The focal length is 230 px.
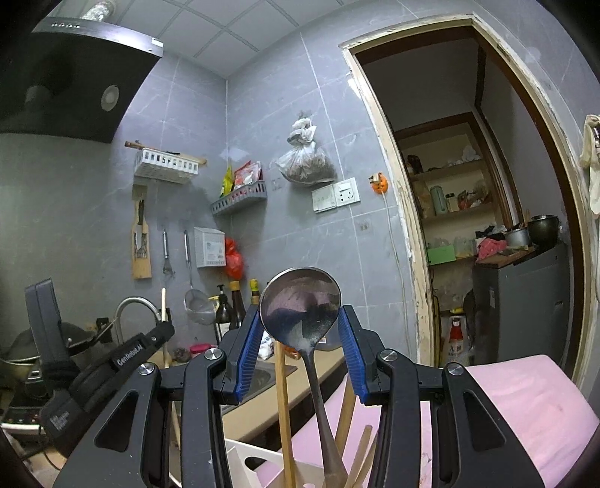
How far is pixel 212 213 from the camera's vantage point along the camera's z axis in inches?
39.32

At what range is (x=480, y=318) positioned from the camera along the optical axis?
1.04m

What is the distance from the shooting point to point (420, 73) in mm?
1273

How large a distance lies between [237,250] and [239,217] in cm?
15.3

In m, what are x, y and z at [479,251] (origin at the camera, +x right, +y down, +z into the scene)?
(1.325, 0.003, 1.300)

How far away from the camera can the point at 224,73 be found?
3.749ft

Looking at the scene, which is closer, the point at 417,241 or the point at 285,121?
the point at 417,241

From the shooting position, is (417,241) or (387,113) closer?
(417,241)

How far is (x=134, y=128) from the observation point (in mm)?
684

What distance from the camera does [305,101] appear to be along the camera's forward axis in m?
0.85

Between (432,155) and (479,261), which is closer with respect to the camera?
(479,261)

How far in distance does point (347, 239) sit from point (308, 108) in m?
0.58

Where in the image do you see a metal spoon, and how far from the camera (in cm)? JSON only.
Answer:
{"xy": [300, 304], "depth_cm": 11.4}

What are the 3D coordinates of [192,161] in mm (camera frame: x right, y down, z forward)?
(-413, -352, 798)

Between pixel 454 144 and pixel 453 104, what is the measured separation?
1.272 feet

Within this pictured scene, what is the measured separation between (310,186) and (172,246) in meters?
0.58

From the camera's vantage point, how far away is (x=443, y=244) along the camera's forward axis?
1674mm

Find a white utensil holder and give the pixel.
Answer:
(247, 461)

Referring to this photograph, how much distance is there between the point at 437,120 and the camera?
60.30 inches
